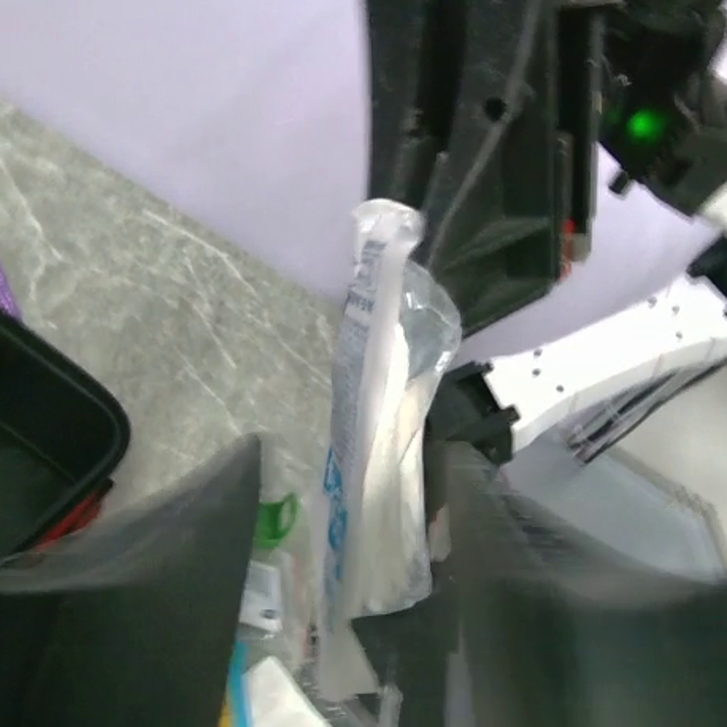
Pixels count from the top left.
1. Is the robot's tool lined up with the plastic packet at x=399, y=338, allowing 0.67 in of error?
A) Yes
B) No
B
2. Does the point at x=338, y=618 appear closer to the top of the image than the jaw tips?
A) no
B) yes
A
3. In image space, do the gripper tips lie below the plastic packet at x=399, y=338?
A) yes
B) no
A
